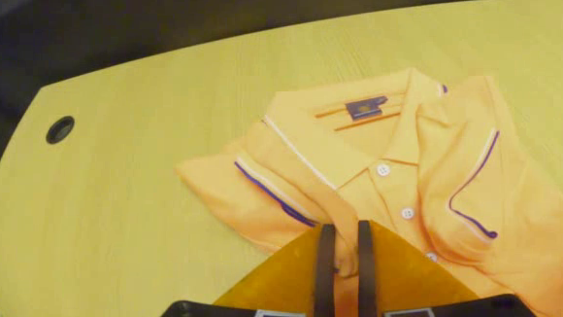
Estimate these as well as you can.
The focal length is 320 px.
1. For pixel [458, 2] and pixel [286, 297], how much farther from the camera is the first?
Something like 308mm.
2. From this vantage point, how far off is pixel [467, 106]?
241mm from the camera.
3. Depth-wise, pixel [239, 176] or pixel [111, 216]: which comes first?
Pixel [239, 176] is the nearer one.
